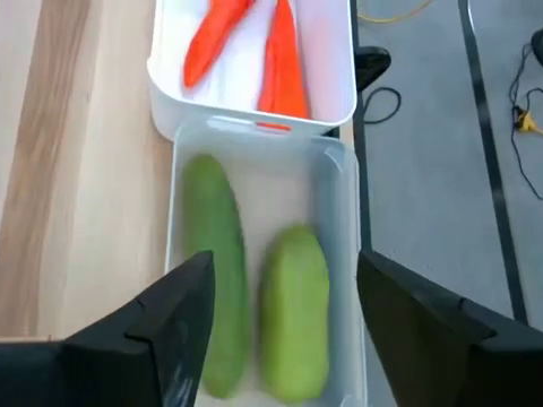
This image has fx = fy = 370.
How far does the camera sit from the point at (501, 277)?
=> 58.4in
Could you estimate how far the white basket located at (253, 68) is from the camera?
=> 12.7in
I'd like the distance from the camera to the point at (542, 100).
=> 73.1in
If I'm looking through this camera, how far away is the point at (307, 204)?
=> 12.4in
